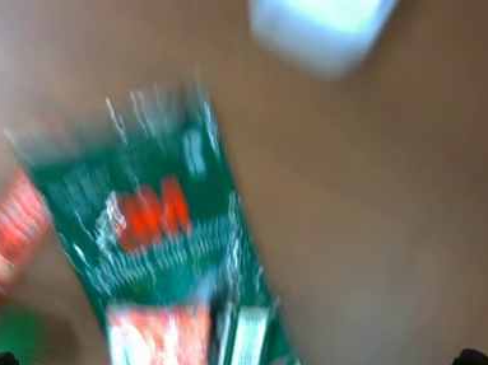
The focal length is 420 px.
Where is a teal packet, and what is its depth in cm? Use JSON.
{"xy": [126, 165], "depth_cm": 30.7}
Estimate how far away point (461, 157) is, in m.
0.380
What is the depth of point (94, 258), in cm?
30.7
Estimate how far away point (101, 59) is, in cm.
30.7
